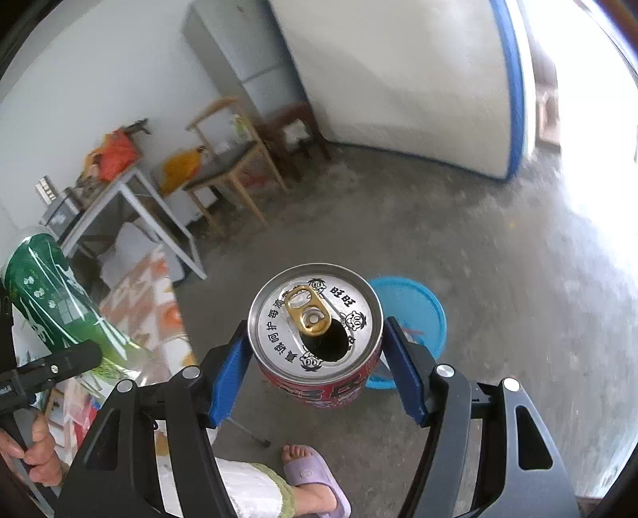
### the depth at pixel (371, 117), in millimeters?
1253 mm

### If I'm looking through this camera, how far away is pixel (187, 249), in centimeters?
154.3 cm

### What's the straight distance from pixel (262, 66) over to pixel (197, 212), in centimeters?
127.1 cm

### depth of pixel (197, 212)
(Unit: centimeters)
175.5 cm

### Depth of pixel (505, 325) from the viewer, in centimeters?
51.6 cm

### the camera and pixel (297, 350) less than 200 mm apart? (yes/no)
Yes

